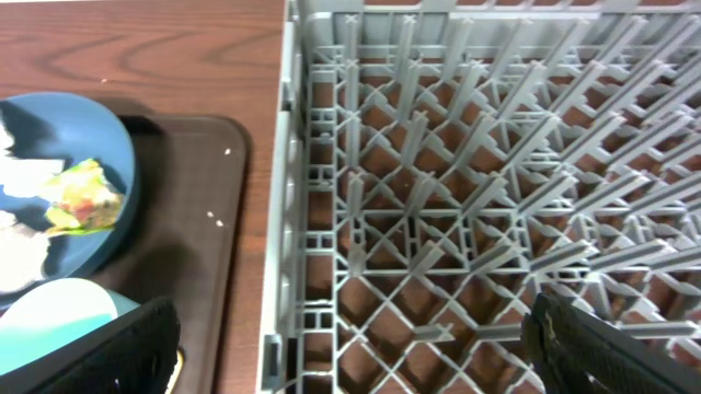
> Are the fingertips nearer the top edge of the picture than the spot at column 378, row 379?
Yes.
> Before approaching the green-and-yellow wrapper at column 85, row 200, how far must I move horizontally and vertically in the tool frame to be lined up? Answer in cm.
23.9 centimeters to the left / 6.6 centimeters down.
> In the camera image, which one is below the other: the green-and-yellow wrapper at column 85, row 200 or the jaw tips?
The jaw tips.
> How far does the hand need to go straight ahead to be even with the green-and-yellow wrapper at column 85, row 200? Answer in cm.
21.6 centimeters.
